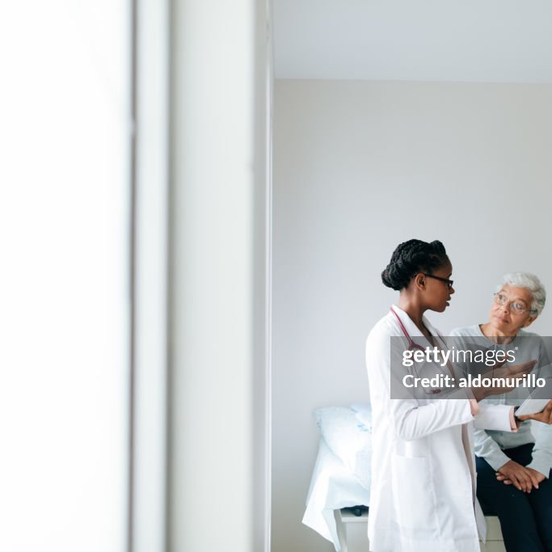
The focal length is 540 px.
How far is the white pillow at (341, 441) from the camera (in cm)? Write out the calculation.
Edges: (366, 405), (366, 487)
True size: about 33.2 cm
Size in pixels = 487 - 405 = 82 px
Distance from the camera = focal length * true size / size in pixels = 540 * 33.2 / 82 = 218.6 cm
